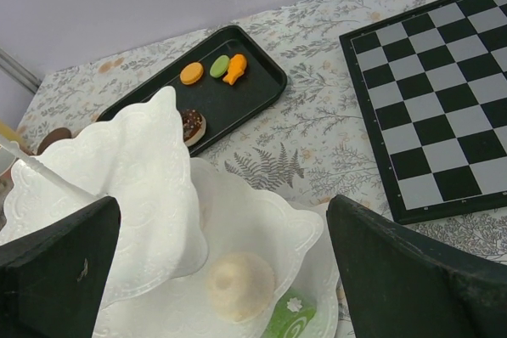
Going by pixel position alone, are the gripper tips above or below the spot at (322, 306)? above
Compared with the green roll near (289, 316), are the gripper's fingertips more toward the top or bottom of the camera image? top
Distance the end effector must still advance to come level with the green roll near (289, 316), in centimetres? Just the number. 2.8
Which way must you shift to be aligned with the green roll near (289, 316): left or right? right
